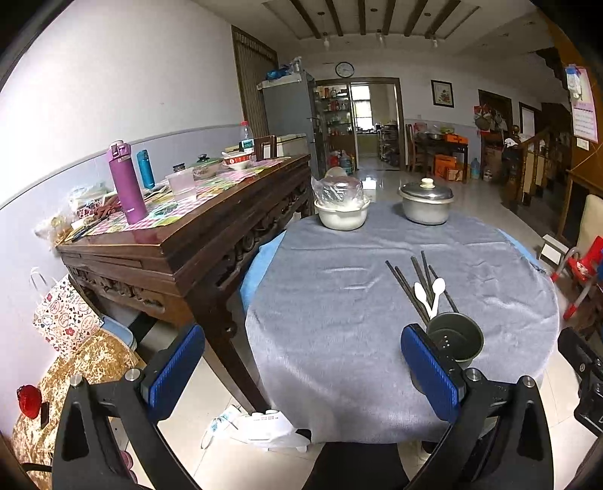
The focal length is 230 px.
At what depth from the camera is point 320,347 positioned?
36.1 centimetres

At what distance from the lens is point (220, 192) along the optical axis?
534mm

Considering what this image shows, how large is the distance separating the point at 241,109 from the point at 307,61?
2686 millimetres

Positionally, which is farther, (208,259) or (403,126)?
(403,126)

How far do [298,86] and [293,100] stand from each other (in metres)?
0.217

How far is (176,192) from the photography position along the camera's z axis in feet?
1.639

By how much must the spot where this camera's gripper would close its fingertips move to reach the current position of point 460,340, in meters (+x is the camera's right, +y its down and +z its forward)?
(0.209, 0.072, 0.106)

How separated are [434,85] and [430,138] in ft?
4.468

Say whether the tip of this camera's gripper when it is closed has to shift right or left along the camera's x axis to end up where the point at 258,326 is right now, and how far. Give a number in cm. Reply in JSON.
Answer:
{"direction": "left", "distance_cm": 7.8}

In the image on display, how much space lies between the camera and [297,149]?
220.0 centimetres

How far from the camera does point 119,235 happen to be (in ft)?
1.349

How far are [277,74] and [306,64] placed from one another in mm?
1906

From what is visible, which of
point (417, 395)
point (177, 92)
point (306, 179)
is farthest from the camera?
point (177, 92)

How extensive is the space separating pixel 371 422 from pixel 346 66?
5.145 meters

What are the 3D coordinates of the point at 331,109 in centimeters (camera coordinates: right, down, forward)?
(63.3, -305.8, 400.6)

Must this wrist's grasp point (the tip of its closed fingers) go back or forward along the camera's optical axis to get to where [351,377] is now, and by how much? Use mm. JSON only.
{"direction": "forward", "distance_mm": 173}

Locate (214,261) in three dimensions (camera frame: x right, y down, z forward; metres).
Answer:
(-0.181, 0.006, 0.462)

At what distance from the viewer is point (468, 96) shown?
2.859 m

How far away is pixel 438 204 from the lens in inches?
24.87

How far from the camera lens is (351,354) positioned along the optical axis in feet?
1.113

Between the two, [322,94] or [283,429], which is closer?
[283,429]

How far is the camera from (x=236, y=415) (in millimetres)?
753

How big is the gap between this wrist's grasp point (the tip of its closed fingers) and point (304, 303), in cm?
33.3

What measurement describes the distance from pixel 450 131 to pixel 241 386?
16.654ft

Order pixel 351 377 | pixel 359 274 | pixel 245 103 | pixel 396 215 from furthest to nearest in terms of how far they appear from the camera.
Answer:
pixel 245 103 → pixel 396 215 → pixel 359 274 → pixel 351 377

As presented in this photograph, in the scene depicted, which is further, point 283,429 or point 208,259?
point 283,429

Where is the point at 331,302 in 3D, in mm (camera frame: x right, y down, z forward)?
(61, 86, 452)
